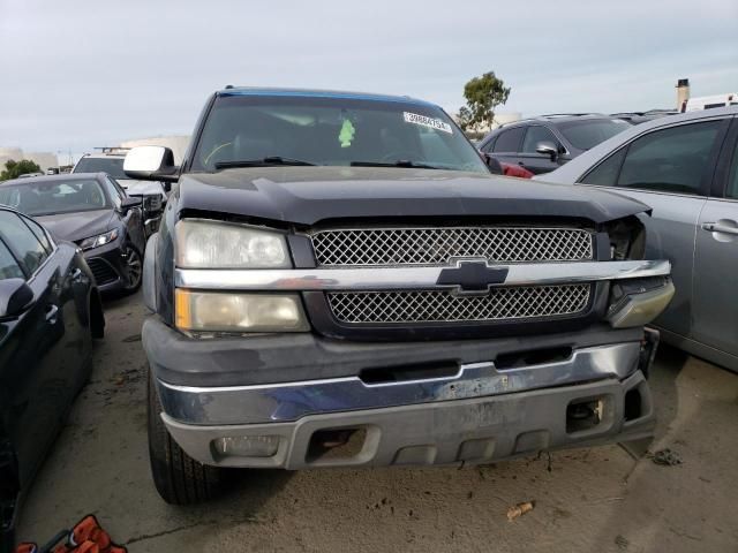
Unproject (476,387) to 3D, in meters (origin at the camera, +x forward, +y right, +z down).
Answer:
(1.87, 0.36, 0.37)

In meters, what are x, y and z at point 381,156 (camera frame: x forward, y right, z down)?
(3.13, 0.07, -0.67)

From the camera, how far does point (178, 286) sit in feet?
5.93

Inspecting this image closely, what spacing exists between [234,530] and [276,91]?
251cm

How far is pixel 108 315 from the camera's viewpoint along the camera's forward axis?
578 cm

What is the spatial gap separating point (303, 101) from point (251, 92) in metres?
0.34

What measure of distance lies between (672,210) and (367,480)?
7.75 ft

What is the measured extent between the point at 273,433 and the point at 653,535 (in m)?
1.53

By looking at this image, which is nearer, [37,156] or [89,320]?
[89,320]

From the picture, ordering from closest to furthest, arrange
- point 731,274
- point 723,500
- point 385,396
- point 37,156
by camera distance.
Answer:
1. point 385,396
2. point 723,500
3. point 731,274
4. point 37,156

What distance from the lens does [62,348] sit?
303cm

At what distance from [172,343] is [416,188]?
1.00 m

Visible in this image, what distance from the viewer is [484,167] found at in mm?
3271

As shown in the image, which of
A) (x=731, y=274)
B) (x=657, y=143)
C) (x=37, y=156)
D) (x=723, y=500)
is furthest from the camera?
(x=37, y=156)

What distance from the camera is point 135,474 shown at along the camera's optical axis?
8.85 ft

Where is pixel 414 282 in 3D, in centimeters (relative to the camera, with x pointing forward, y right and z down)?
(183, 15, 2)

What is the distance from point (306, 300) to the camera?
1.80 m

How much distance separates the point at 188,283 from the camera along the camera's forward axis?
178 centimetres

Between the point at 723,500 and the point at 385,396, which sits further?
the point at 723,500

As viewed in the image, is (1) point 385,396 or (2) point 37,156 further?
(2) point 37,156

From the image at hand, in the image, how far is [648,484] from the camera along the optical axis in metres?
2.50

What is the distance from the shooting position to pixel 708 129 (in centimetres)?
336

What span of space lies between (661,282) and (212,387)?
5.69 feet
